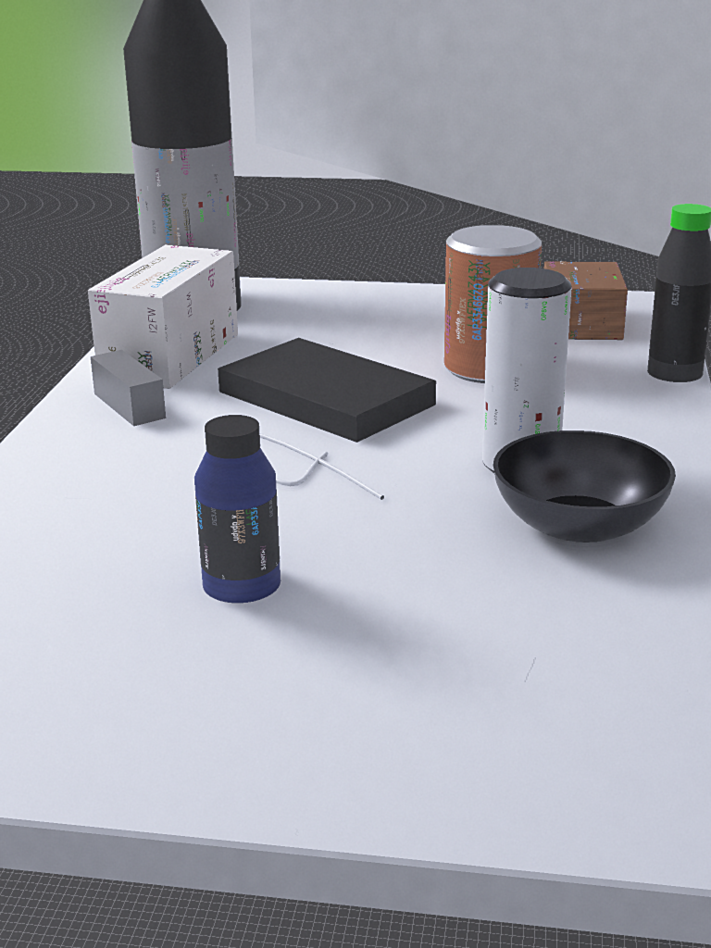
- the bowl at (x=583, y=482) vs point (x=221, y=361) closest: the bowl at (x=583, y=482)
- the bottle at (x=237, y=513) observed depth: 691 mm
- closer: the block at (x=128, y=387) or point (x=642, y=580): point (x=642, y=580)
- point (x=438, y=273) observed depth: 4203 mm
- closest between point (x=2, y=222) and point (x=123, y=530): point (x=123, y=530)
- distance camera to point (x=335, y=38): 5410 mm
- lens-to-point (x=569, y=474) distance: 826 mm
